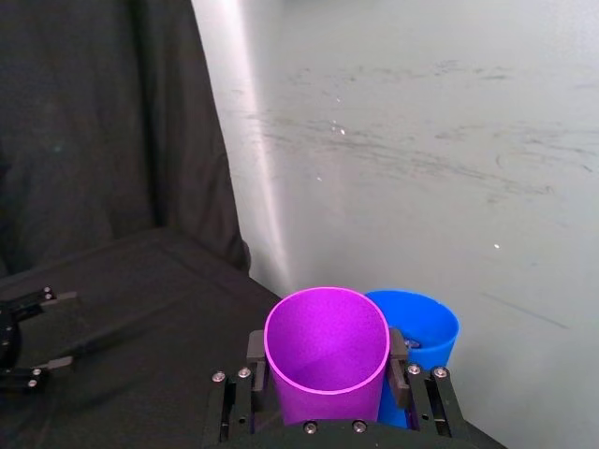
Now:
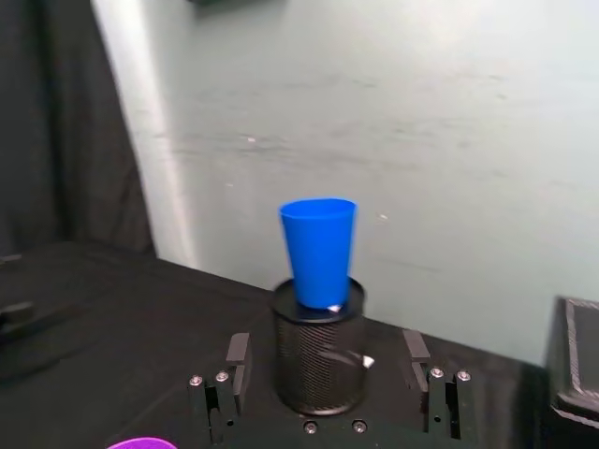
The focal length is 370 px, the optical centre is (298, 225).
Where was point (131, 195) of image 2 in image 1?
[219, 183]
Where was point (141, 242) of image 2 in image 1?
[228, 231]
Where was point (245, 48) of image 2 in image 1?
[342, 23]
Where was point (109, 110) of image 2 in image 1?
[200, 96]
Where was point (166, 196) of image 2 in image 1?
[257, 180]
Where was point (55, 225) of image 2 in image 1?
[149, 213]
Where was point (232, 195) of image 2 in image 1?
[321, 189]
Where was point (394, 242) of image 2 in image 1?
[509, 281]
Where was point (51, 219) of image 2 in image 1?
[144, 207]
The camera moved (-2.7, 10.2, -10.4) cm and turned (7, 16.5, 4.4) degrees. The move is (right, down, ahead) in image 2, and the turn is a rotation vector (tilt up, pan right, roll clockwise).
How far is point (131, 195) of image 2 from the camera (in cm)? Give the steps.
Match in image 1: (219, 183)
Lens distortion: small
With the camera's turn undone = (219, 183) rotated by (-7, -16.5, -4.4) degrees = (96, 238)
Parallax in y = 238 − 195 = 43 px
Pixels from centre = 238 − 225 = 13 px
Depth = (focal length × move down − pixels from centre × move ahead) / parallax = (370 × 10.2 − 13 × (-10.4)) / 43 = (3774 − (-135.2)) / 43 = 3909.2 / 43 = 90.9 cm
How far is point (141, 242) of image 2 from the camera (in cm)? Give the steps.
Match in image 1: (228, 231)
Lens distortion: small
With the camera's turn undone = (228, 231) rotated by (-7, -16.5, -4.4) degrees = (109, 290)
Parallax in y = 290 − 242 = 48 px
Pixels from centre = 290 − 225 = 65 px
Depth = (focal length × move down − pixels from centre × move ahead) / parallax = (370 × 10.2 − 65 × (-10.4)) / 48 = (3774 − (-676)) / 48 = 4450 / 48 = 92.7 cm
